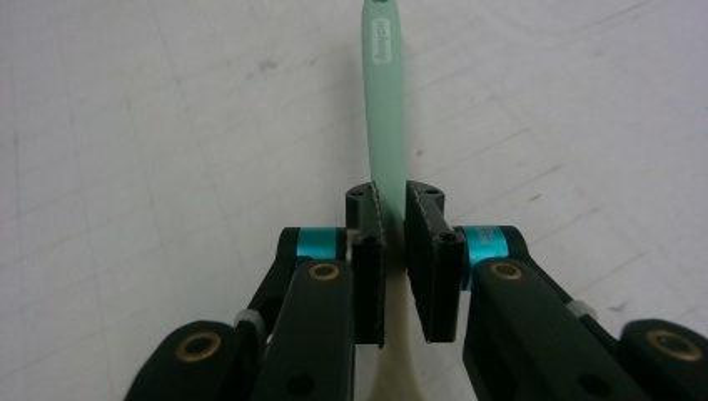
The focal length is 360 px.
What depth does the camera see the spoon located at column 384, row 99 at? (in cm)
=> Roughly 11.8 centimeters.
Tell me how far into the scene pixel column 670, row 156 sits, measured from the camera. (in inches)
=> Roughly 5.5 inches.
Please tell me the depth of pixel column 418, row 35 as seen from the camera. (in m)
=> Roughly 0.182 meters.
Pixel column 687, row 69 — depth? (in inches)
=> Roughly 6.4 inches.
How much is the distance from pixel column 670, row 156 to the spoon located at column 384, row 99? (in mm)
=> Roughly 116 millimeters.
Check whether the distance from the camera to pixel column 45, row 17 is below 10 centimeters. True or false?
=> False.
